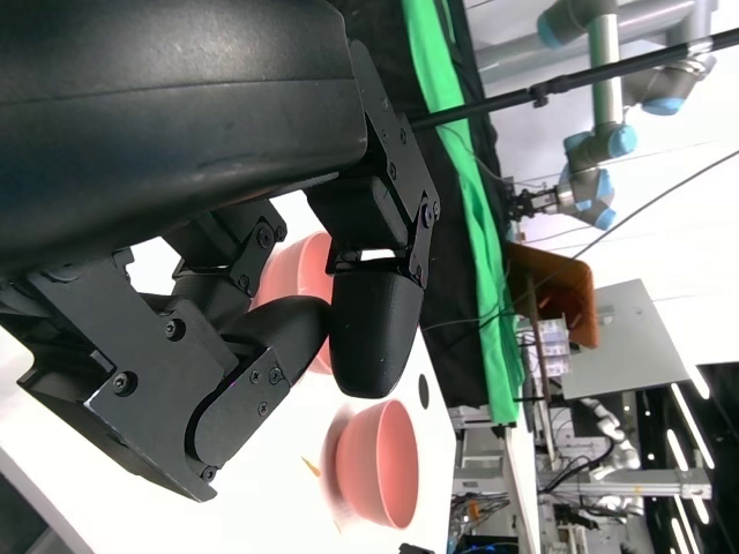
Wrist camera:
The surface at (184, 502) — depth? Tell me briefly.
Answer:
Close to 10.4 inches.
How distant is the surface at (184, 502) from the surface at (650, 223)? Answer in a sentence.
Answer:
I'd say 90.9 inches.
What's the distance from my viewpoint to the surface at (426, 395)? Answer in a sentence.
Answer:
That's 30.0 inches.
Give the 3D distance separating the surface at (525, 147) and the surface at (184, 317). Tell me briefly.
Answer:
97.1 inches or so.
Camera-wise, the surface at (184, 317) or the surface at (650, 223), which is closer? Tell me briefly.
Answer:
The surface at (184, 317).
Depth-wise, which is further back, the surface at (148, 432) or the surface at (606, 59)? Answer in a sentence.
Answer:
The surface at (606, 59) is further.
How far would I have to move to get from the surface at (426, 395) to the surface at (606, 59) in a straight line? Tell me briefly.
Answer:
Around 49.2 inches, point to point.
